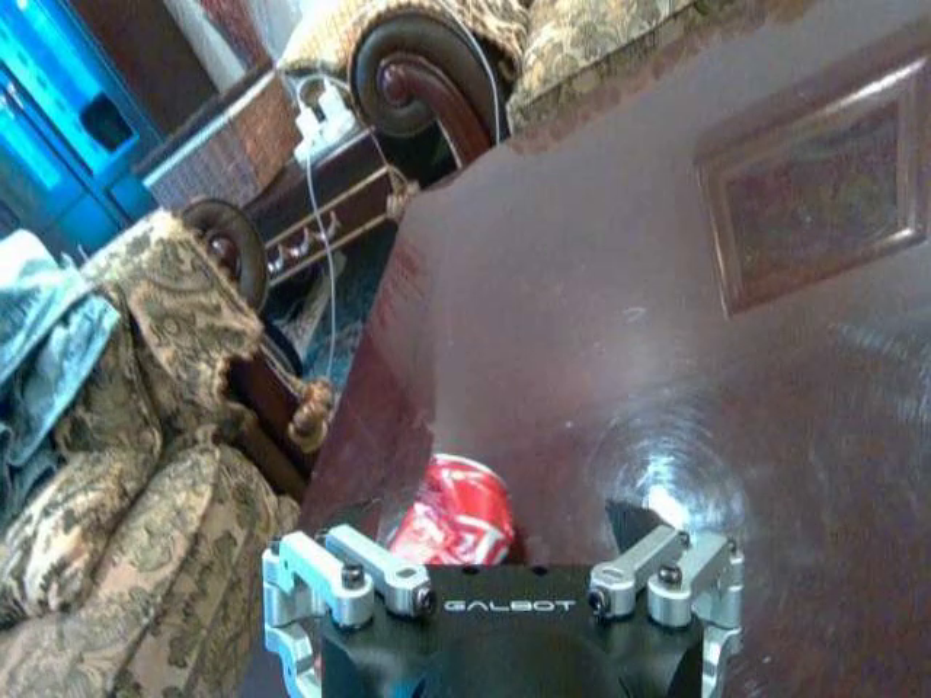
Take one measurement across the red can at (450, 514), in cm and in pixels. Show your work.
Actual size ≈ 5.9 cm
Edge pixels: (415, 497), (511, 545)
Size in the image = √((511 − 415)² + (545 − 497)²) = 107 px
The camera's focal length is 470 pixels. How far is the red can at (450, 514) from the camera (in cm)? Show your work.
Depth = focal length × actual size / size in the image = 470 × 5.9 / 107 = 25.9 cm
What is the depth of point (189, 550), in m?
0.662
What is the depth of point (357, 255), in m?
1.471
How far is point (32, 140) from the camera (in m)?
1.914
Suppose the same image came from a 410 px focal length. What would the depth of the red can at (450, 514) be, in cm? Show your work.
Depth = focal length × actual size / size in the image = 410 × 5.9 / 107 = 22.6 cm
